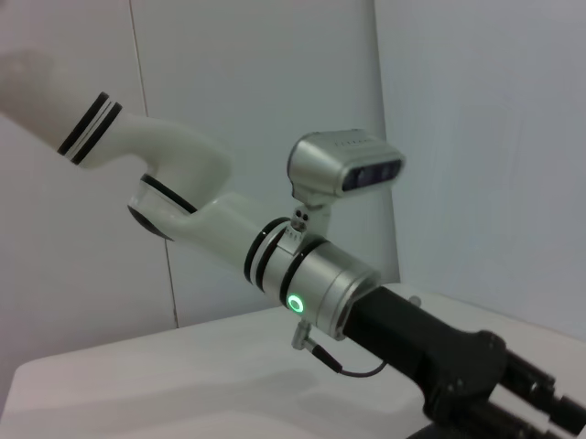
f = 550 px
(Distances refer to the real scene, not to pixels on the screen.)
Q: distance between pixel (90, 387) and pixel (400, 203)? 486 mm
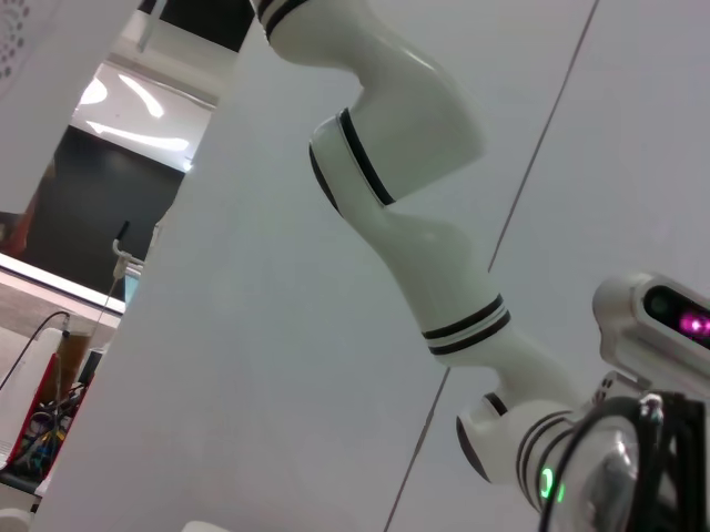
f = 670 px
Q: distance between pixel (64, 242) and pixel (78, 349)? 1581 mm
